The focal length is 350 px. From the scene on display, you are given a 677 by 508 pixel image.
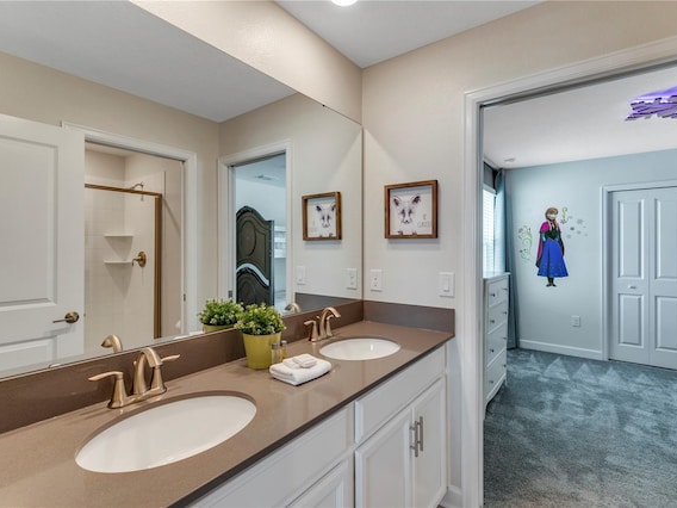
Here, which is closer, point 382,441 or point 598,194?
point 382,441

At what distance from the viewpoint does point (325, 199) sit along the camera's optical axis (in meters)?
1.96

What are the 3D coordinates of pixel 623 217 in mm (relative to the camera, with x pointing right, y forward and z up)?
(3259, 3961, 415)

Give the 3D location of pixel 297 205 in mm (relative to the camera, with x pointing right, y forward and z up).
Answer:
(-215, 1834, 253)

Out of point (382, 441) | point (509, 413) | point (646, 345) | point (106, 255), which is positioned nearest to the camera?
point (106, 255)

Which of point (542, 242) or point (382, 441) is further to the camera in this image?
point (542, 242)

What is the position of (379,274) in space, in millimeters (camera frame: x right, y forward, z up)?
(239, 2024, -121)

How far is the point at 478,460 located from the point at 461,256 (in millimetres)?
1015

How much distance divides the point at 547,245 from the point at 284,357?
4156 mm

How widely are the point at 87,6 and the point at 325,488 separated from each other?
1.55 meters

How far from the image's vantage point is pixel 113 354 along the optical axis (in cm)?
104

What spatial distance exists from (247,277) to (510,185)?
422 centimetres

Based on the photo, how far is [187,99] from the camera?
1306 millimetres

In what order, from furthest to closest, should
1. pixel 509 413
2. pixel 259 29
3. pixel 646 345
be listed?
pixel 646 345
pixel 509 413
pixel 259 29

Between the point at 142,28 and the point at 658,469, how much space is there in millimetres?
3350

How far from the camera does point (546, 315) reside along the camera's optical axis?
4454mm

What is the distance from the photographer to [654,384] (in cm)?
333

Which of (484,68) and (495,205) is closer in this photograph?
(484,68)

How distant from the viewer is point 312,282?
1915 mm

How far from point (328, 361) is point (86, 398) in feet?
2.46

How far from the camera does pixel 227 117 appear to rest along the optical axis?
4.69 feet

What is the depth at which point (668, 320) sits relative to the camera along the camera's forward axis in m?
3.79

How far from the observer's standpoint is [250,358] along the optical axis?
50.8 inches
